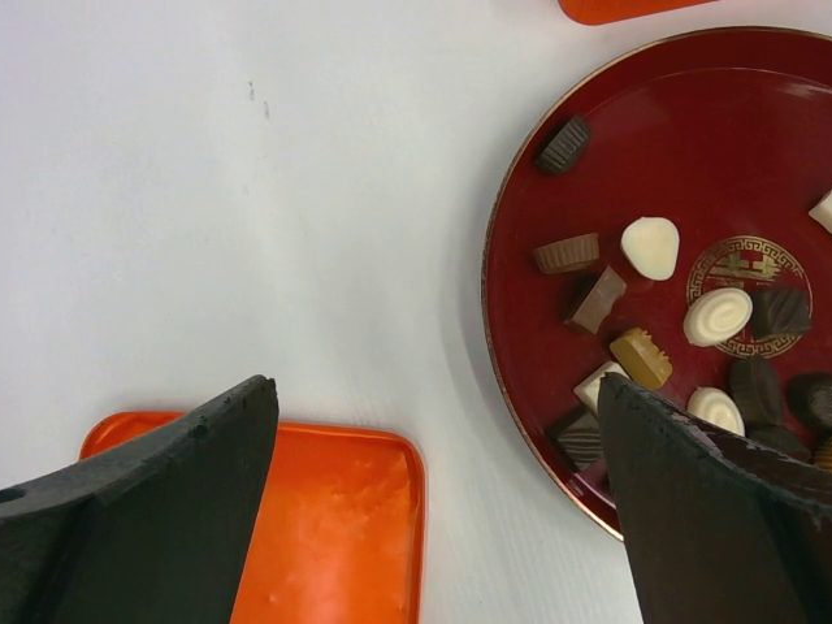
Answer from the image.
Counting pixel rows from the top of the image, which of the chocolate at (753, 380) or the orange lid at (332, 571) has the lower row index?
the chocolate
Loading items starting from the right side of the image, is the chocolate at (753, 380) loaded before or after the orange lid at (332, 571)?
before
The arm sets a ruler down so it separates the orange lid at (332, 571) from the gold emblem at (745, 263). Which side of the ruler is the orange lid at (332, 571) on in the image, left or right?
left
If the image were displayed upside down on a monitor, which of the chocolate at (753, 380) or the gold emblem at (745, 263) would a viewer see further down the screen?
the gold emblem
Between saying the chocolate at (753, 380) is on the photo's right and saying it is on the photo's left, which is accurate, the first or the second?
the first
